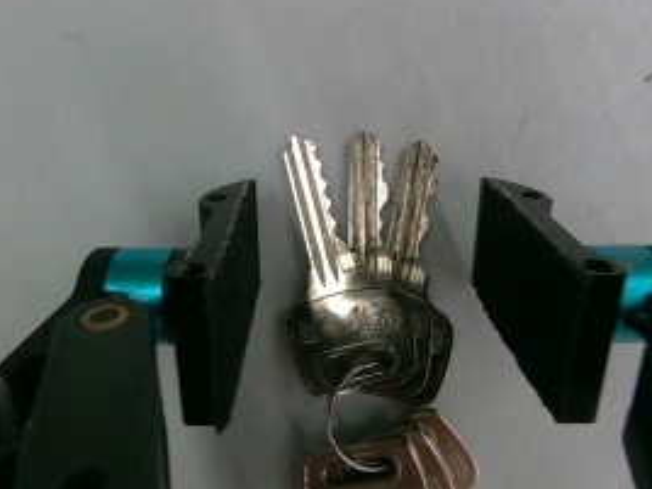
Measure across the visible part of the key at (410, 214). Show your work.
Physical size ≈ 3.0 cm
Edge pixels: (405, 286), (416, 143)
Apparent size = √((416 − 405)² + (286 − 143)²) = 143 px
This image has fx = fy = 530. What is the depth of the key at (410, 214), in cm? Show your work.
Distance from the camera = focal length × physical size / apparent size = 530 × 3.0 / 143 = 11.1 cm
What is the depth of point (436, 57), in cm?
11.4
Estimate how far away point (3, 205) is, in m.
0.111
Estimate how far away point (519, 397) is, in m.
0.110
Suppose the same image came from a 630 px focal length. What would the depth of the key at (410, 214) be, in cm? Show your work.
Distance from the camera = focal length × physical size / apparent size = 630 × 3.0 / 143 = 13.2 cm
